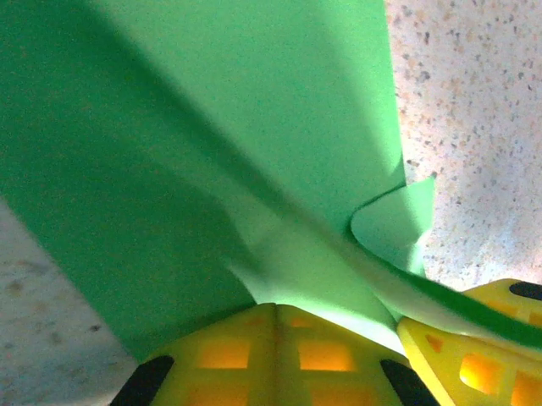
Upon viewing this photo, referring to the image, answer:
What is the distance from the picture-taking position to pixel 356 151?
0.328 ft

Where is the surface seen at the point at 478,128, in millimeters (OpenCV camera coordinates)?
(86, -31, 135)

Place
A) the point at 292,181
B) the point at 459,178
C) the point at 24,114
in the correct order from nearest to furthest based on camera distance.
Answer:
the point at 24,114, the point at 292,181, the point at 459,178

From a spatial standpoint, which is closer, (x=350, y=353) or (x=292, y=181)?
(x=350, y=353)

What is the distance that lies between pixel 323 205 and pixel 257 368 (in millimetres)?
50

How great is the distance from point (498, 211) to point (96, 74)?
179 mm

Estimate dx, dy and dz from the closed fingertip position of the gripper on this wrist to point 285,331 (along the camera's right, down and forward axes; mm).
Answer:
(2, -5, -19)

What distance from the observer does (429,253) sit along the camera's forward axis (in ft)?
0.44

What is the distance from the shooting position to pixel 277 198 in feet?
0.29

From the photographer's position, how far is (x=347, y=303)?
11.1cm

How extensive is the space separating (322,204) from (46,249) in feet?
0.22

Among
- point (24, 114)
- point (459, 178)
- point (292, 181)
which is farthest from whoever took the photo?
point (459, 178)

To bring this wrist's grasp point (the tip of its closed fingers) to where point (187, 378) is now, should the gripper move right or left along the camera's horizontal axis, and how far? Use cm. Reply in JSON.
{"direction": "left", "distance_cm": 1.6}

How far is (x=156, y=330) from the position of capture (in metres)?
0.08

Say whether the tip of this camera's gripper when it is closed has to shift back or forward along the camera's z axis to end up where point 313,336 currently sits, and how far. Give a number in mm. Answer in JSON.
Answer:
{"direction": "back", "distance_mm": 20}

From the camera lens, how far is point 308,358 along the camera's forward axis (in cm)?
7.3

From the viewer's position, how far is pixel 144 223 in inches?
2.76

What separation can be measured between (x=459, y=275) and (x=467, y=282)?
1.1 cm

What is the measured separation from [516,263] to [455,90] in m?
0.12

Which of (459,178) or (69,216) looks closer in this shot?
(69,216)

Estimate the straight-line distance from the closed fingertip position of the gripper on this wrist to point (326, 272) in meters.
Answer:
0.02

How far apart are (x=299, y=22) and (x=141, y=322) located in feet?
0.26

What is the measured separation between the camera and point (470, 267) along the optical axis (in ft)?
0.51

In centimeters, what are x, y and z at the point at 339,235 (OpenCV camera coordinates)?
(2.1, 1.0, 10.3)

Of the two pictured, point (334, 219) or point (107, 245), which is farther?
point (334, 219)

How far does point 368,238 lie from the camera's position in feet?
0.36

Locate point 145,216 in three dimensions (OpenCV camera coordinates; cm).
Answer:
(-2.7, 0.3, 7.0)
